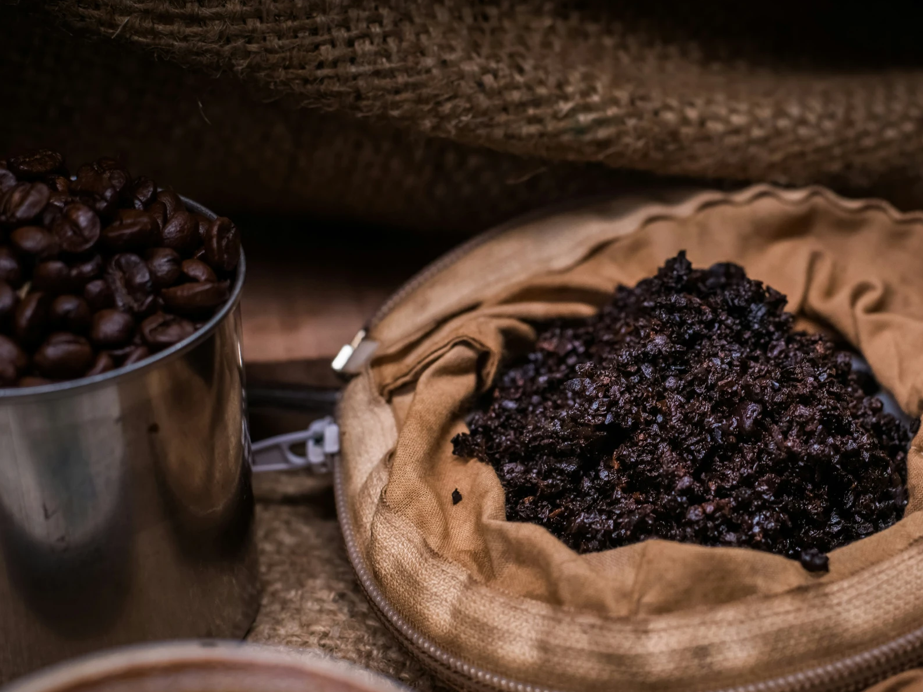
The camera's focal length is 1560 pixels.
The zippered fabric pouch at (x=722, y=608) has a depth from the camera of 0.306 m.
Straight-line distance, the white zipper slider at (x=293, y=459) to the zippered fabric pouch at (x=722, y=608): 0.129 m.
Looking at point (x=15, y=108) and point (x=596, y=490), the camera sits closer to point (x=596, y=490).
Between point (x=202, y=516) and the white zipper slider at (x=293, y=459), the one more in the foreground is point (x=202, y=516).
Point (x=673, y=384) has a depth from the camera of 0.347 m.
